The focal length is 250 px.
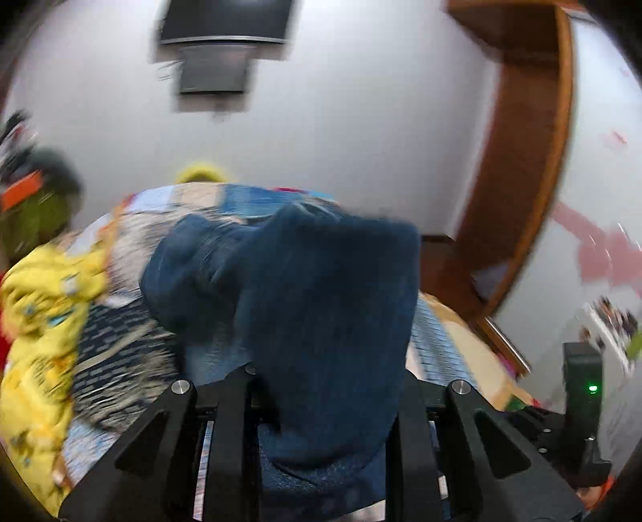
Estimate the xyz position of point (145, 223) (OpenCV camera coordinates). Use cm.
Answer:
(-39.9, -8.2, 44.9)

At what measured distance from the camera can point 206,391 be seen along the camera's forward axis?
0.228 feet

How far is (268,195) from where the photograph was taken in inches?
26.96

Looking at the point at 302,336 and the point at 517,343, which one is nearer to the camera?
the point at 302,336

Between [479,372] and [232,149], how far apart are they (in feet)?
4.651

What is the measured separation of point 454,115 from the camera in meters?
1.493

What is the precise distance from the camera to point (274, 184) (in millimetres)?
1419

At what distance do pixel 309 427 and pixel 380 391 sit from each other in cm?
2.4

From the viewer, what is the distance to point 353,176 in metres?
1.555

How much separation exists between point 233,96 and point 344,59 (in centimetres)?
67.2

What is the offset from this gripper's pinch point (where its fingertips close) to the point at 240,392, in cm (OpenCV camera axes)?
(-2.5, 0.7, -6.4)

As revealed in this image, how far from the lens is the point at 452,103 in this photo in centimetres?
142.6

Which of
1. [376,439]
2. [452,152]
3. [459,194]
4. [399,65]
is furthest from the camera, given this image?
[459,194]

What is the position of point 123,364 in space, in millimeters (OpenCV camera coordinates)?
(-277, 147, 237)

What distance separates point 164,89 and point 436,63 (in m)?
1.767

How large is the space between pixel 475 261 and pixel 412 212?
0.710m

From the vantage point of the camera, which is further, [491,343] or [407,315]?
[491,343]

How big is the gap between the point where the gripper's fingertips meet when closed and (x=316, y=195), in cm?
74.5

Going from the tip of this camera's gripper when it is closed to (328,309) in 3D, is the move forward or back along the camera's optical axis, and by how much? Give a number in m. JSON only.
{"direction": "back", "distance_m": 0.065}

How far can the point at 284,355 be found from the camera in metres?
0.069

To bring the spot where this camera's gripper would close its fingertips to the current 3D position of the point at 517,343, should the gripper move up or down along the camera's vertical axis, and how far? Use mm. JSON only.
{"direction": "down", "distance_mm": 415}

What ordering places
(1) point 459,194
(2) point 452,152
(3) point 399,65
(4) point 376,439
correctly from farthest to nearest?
1. (1) point 459,194
2. (2) point 452,152
3. (3) point 399,65
4. (4) point 376,439

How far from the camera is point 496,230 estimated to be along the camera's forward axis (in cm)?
160.0

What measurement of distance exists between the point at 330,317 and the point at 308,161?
1470 mm

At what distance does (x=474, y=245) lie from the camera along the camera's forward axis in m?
1.838

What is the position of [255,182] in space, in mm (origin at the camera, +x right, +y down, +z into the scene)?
(-391, -450, 1371)

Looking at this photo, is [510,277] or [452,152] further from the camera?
[452,152]
